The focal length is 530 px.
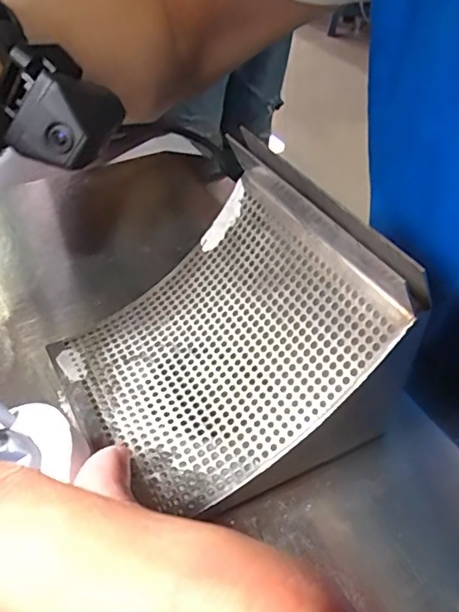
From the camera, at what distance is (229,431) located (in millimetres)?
174

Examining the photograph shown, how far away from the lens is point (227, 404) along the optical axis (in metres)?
0.180

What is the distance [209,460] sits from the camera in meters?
0.170

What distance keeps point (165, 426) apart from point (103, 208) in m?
0.168

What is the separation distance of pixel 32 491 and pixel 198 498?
9.5 centimetres

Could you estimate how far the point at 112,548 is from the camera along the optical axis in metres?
0.063

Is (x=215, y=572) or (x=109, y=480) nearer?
(x=215, y=572)

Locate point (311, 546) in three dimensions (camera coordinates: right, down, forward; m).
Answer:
(0.026, 0.075, 0.158)

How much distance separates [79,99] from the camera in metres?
0.224

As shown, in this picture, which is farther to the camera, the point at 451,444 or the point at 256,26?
the point at 256,26

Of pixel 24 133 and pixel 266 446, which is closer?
pixel 266 446

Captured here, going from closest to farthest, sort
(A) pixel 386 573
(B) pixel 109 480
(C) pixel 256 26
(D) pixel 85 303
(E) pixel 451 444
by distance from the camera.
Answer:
1. (B) pixel 109 480
2. (A) pixel 386 573
3. (E) pixel 451 444
4. (D) pixel 85 303
5. (C) pixel 256 26

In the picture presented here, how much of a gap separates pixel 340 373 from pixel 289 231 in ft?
0.188

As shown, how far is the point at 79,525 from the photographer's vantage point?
0.067 meters

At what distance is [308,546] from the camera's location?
15.8cm

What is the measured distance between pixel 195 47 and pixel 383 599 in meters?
0.327

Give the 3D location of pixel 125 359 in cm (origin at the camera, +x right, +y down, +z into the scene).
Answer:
(-4.0, 2.1, 20.7)

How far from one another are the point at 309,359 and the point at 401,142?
15.1cm

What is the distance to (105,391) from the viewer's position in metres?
0.196

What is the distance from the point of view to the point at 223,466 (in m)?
0.167

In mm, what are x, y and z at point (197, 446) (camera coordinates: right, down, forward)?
(-11, 47, 174)

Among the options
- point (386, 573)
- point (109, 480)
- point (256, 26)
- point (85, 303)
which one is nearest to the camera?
point (109, 480)

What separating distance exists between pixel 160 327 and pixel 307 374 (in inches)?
2.70
